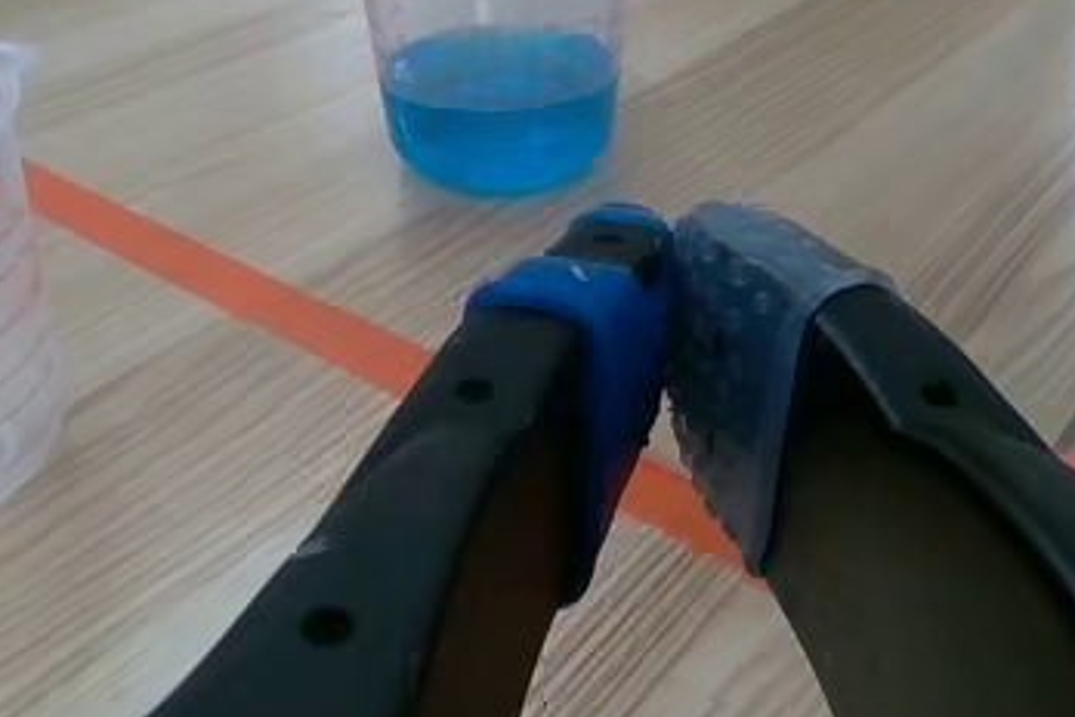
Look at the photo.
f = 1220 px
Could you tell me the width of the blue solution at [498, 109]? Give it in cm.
7.2

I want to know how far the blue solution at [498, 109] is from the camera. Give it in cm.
37.5

